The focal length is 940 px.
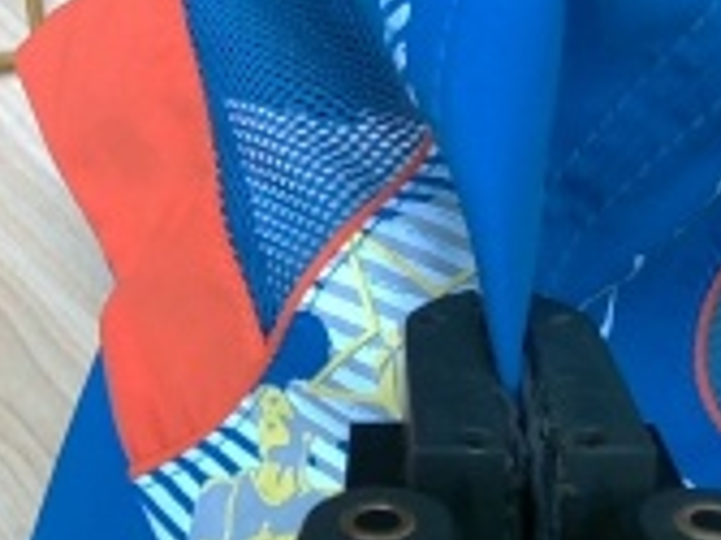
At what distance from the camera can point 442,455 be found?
0.260 ft

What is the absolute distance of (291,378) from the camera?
13.5cm

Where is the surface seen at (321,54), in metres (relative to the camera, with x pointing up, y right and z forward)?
(0.035, -0.006, 0.157)

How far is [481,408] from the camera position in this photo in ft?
0.283

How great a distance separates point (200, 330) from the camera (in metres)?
0.148

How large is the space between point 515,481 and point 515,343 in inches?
0.68

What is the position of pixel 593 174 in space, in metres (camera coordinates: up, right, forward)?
(0.014, 0.034, 0.135)

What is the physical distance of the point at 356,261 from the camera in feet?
0.460

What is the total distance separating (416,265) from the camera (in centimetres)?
13.7

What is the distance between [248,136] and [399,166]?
29 millimetres

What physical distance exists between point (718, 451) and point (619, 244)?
35 millimetres

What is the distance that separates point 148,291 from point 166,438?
0.093ft

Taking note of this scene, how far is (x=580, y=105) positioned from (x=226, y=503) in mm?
73

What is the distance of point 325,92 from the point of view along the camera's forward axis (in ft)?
0.507

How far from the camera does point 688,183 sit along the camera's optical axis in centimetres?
14.0

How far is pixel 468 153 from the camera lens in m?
0.097

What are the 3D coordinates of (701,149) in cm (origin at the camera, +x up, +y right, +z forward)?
(1.8, 5.0, 13.5)
